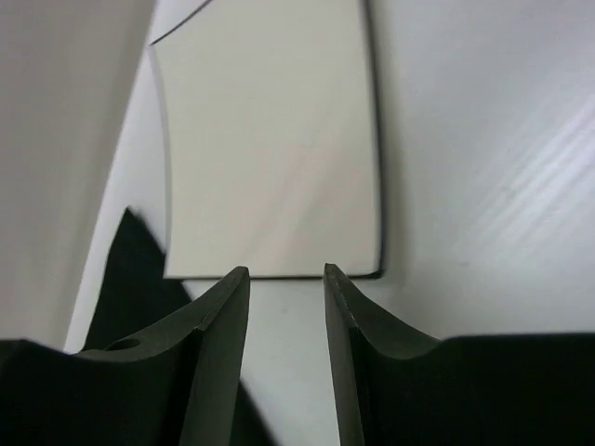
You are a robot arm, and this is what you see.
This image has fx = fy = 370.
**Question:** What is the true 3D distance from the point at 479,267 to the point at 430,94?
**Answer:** 3 in

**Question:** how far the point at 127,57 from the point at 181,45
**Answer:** 4 in

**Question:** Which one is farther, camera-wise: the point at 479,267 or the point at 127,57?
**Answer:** The point at 127,57

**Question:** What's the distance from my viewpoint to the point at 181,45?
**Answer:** 14 in

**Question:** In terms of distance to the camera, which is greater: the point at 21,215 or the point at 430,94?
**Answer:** The point at 21,215

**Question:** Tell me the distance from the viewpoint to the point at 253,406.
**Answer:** 11 in

